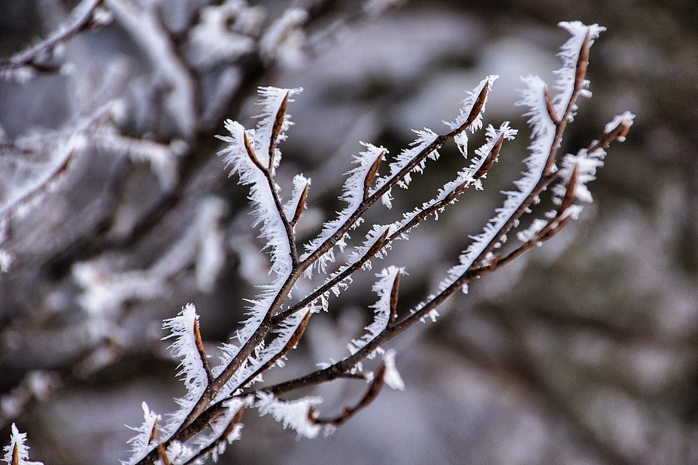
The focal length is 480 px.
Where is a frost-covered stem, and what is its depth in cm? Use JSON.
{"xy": [391, 239], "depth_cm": 16.6}
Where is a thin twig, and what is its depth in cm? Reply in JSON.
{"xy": [358, 407], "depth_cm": 15.8}
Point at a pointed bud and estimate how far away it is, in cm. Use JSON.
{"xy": [277, 128], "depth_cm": 15.5}
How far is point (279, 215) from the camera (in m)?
0.166
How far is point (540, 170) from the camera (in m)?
0.163
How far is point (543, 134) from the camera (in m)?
0.164
